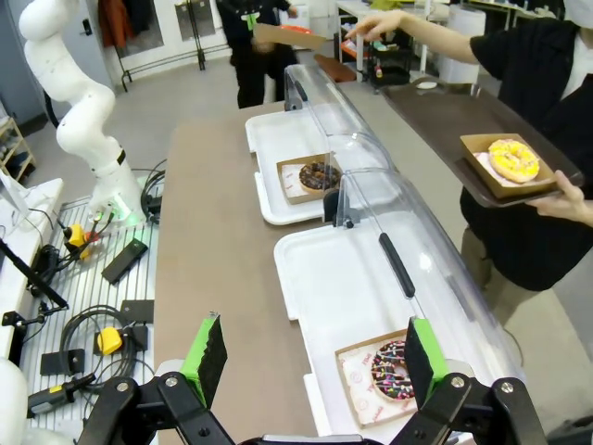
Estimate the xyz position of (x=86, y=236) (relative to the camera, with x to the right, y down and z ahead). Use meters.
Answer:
(-0.638, 0.022, 0.884)

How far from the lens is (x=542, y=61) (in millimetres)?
436

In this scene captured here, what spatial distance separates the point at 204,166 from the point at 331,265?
468 millimetres

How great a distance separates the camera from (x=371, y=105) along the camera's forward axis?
274.5 centimetres

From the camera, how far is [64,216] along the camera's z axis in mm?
1011

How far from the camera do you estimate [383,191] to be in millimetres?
540

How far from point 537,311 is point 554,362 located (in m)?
0.29

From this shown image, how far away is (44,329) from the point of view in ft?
2.35

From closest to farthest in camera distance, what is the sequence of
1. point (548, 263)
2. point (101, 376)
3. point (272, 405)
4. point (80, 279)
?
point (272, 405) < point (548, 263) < point (101, 376) < point (80, 279)

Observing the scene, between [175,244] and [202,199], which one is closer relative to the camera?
[175,244]

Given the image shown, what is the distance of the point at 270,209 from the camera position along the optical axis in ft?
2.35

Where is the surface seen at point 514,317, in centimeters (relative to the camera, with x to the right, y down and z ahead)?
(109.3, 44.1, 140.5)

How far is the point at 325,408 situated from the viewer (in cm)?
44.5

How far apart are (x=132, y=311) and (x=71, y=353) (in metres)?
0.20

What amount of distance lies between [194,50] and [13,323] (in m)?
4.07

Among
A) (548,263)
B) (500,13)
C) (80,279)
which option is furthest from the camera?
(500,13)

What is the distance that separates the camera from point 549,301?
4.655ft

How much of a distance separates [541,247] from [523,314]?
44.71 inches

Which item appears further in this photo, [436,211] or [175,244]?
[436,211]

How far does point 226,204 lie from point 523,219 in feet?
2.14

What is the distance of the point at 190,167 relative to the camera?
0.88 m

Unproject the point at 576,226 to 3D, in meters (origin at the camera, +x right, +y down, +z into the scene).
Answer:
(0.510, -0.005, 0.462)
